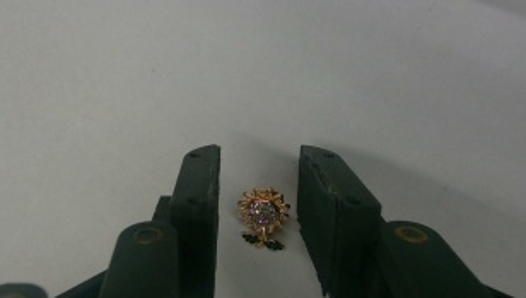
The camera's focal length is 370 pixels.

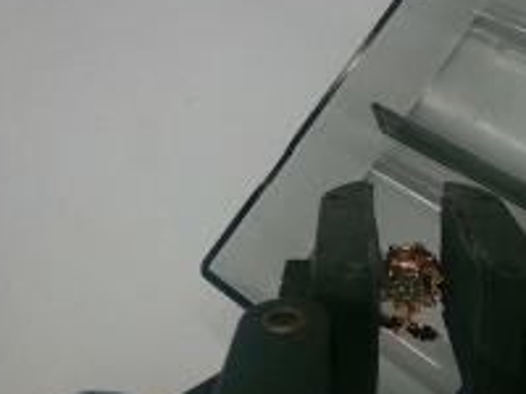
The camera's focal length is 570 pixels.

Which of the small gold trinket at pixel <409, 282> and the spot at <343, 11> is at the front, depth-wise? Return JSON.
{"result": "small gold trinket at pixel <409, 282>"}
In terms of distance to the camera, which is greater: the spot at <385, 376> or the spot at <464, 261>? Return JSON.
{"result": "spot at <385, 376>"}
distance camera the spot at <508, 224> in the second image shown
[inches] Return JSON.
{"result_in": 3.3}
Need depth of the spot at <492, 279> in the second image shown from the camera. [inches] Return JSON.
{"result_in": 2.8}
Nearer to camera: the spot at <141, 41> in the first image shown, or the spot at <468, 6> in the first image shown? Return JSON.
{"result": "spot at <468, 6> in the first image shown"}
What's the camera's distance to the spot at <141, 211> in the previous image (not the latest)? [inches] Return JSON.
{"result_in": 5.0}
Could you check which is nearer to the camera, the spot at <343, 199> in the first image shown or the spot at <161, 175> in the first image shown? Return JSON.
{"result": "spot at <343, 199> in the first image shown"}
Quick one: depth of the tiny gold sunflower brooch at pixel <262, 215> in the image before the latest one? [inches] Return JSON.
{"result_in": 4.5}
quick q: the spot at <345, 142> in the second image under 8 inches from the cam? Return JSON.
{"result": true}
